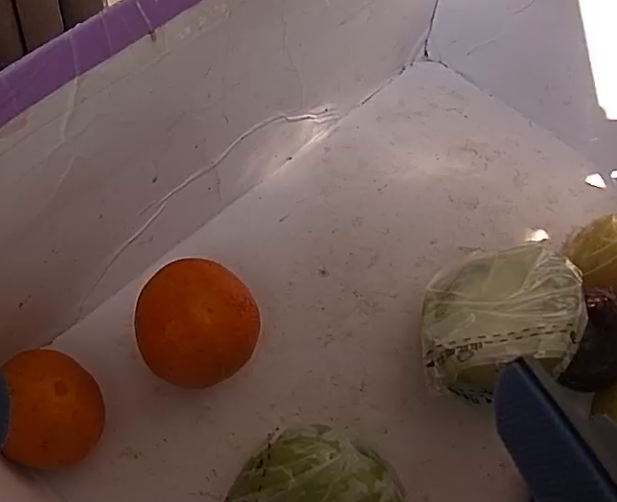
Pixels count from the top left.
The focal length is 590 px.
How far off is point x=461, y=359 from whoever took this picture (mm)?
195mm

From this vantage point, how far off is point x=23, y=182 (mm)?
160mm

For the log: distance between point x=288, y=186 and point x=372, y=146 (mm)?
50mm

